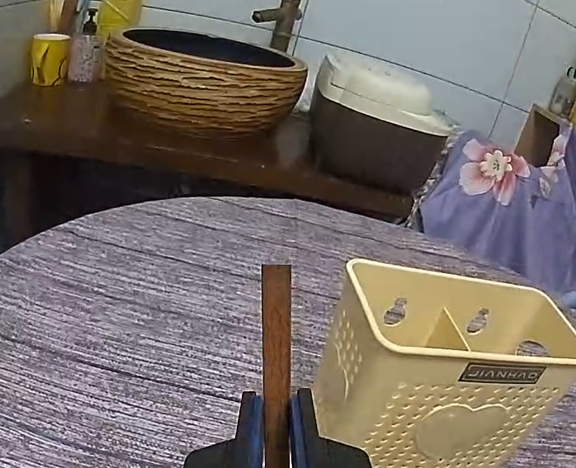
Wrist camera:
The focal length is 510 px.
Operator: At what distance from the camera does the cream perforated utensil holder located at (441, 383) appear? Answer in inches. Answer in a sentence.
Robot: The cream perforated utensil holder located at (441, 383) lies at roughly 8.8 in from the camera.
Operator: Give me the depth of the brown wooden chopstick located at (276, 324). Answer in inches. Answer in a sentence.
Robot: The estimated depth of the brown wooden chopstick located at (276, 324) from the camera is 4.5 in.
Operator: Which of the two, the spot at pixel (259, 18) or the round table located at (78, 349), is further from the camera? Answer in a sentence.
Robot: Checking the spot at pixel (259, 18) against the round table located at (78, 349), the farther from the camera turns out to be the spot at pixel (259, 18).
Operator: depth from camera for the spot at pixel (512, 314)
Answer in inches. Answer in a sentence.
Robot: The z-distance from the camera to the spot at pixel (512, 314) is 11.7 in.
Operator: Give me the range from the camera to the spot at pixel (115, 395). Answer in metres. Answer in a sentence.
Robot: Relative to the camera, the spot at pixel (115, 395) sits at a depth of 0.328 m.
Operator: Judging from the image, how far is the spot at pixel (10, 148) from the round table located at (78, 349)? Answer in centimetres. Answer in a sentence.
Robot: The distance separating the spot at pixel (10, 148) and the round table located at (78, 349) is roughly 52.8 cm.
